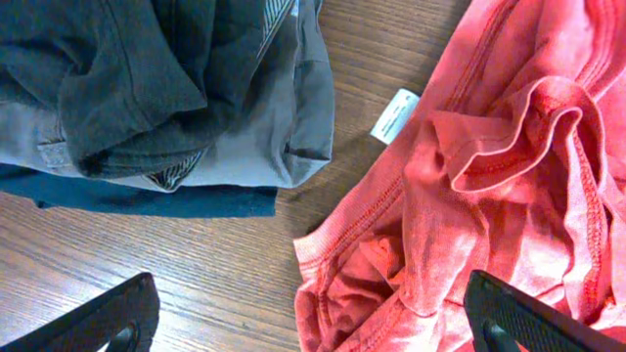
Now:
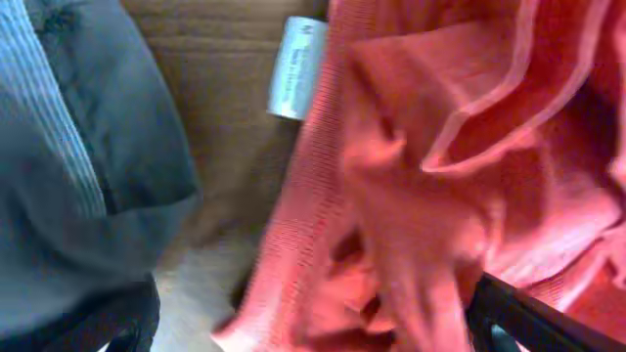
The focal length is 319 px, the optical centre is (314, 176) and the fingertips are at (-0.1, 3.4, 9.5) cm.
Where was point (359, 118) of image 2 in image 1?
[423, 148]
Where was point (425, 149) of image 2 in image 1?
[455, 174]
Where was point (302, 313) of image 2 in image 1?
[345, 252]
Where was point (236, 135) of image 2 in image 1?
[350, 141]
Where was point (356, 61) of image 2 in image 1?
[431, 119]
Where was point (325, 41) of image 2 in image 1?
[415, 106]
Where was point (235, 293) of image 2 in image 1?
[311, 227]
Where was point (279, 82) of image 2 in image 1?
[382, 120]
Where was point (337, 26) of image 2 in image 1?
[424, 101]
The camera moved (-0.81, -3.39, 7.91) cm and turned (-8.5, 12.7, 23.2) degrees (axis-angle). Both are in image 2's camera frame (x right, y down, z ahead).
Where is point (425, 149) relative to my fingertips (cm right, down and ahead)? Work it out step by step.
In image 1: (455, 174)
Lens distortion: small
Without the rotation = (455, 174) rotated by (8.5, -12.7, -23.2) degrees = (360, 89)
Parallax in x = 360 - 425 = -65 px
Pixels from centre = 360 - 314 = 46 px
Depth = (focal length · move right - pixels from centre · move ahead) / parallax = (319 · (-0.81) - 46 · 7.91) / (-65) = (-258.39 - 363.86) / (-65) = -622.25 / (-65) = 9.6 cm
Right of the camera = (x - centre x) · depth / focal length = (425 - 314) · 9.6 / 319 = 3.3 cm
Down from the camera = (y - centre y) · depth / focal length = (149 - 176) · 9.6 / 319 = -0.8 cm
From the fingertips = (right, down, depth) - fingertips = (3.3, -0.8, 9.6) - (-0.1, 3.4, 9.5) = (3.4, -4.2, 0.1) cm
Would closing now pinch that exact spot? no
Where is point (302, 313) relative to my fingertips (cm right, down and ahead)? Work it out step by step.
In image 1: (345, 252)
Lens distortion: small
Without the rotation = (345, 252) rotated by (8.5, -12.7, -23.2) degrees = (293, 200)
Parallax in y = 200 - 313 = -113 px
Pixels from centre = 200 - 176 = 24 px
Depth = (focal length · move down - pixels from centre · move ahead) / parallax = (319 · (-3.39) - 24 · 7.91) / (-113) = (-1081.41 - 189.84) / (-113) = -1271.25 / (-113) = 11.2 cm
Right of the camera = (x - centre x) · depth / focal length = (302 - 314) · 11.2 / 319 = -0.4 cm
Down from the camera = (y - centre y) · depth / focal length = (313 - 176) · 11.2 / 319 = 4.8 cm
From the fingertips = (right, down, depth) - fingertips = (-0.4, 4.8, 11.2) - (-0.1, 3.4, 9.5) = (-0.3, 1.4, 1.7) cm
Would closing now pinch that exact spot? no
